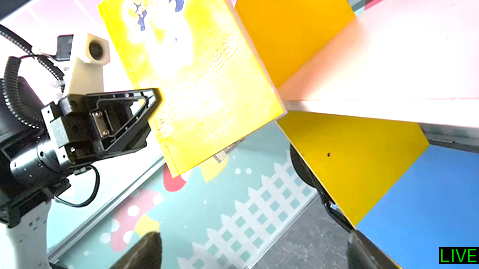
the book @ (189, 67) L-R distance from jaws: 0.068 m to the left
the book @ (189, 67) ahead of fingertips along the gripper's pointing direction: 0.163 m
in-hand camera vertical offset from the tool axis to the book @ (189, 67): 0.034 m up
